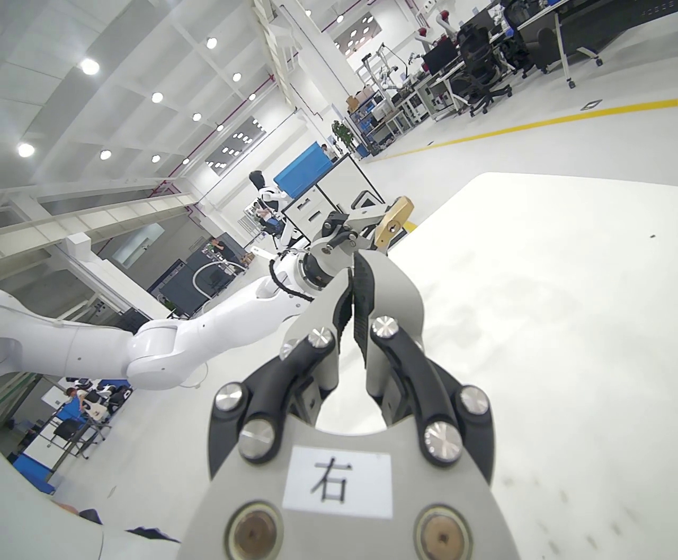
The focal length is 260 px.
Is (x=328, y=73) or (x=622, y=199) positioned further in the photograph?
(x=328, y=73)

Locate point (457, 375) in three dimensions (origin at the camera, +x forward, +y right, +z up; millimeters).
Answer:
(292, 132, -126)

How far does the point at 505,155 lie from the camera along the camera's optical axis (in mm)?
2167

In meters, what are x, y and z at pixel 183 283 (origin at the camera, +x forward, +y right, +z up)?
(4.729, -3.086, -0.313)

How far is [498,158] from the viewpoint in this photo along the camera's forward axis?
2.217m

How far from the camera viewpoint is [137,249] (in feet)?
17.701

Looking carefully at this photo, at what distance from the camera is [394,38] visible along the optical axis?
213.01 inches

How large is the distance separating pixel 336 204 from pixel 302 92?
545.3 cm

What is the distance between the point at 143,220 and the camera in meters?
5.174

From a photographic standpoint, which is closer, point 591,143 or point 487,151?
point 591,143

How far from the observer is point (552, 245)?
327mm

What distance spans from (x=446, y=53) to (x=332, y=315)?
4932mm

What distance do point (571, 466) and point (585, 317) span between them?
0.452 feet

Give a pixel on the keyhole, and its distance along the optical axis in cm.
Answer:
(391, 227), 25.1 cm

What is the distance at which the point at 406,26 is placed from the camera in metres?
5.289

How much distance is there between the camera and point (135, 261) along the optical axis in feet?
17.719

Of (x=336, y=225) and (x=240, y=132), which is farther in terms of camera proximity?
(x=240, y=132)

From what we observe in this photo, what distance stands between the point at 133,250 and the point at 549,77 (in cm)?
775.7
